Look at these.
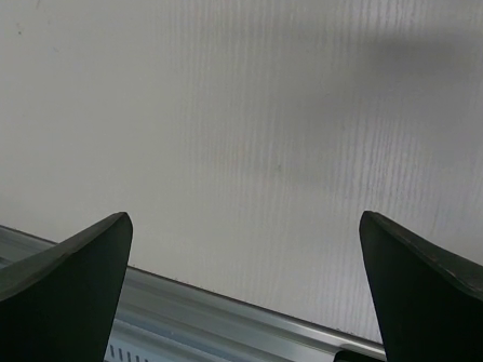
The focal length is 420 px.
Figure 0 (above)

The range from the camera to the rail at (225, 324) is 14.4 inches.
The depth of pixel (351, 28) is 9.4 inches.
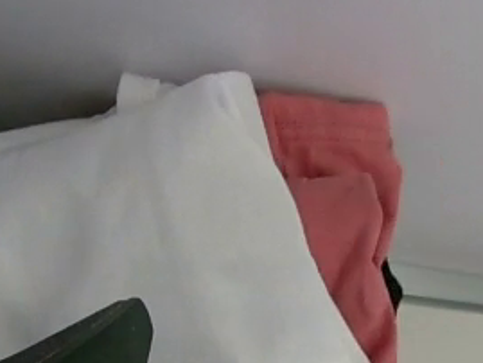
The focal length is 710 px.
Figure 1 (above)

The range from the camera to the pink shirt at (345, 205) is 10.7 inches.
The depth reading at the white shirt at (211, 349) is 8.7 inches.
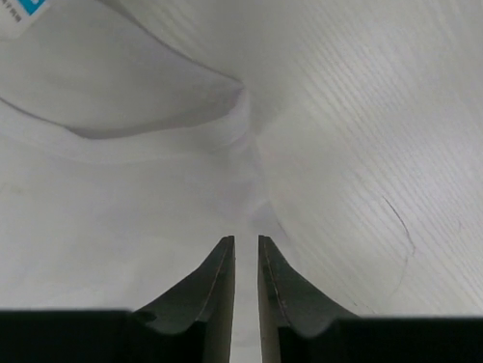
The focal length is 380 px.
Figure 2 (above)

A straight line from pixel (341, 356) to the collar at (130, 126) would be 6.6 inches long.
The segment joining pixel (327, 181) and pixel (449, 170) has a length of 2.5 inches.
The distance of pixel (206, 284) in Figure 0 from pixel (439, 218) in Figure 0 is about 7.6 inches.
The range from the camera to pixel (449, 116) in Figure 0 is 9.2 inches.
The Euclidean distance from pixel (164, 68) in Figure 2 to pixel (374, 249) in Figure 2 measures 6.1 inches.
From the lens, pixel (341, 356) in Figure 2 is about 1.3 inches away.
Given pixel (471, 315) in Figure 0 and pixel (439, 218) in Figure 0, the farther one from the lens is pixel (439, 218) in Figure 0.
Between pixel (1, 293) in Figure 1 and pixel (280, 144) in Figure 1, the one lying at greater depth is pixel (280, 144) in Figure 1.
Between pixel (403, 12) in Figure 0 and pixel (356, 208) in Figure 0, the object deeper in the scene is pixel (356, 208) in Figure 0.
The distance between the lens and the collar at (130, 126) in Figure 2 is 7.2 inches.
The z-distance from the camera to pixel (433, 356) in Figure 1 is 17.1 inches.
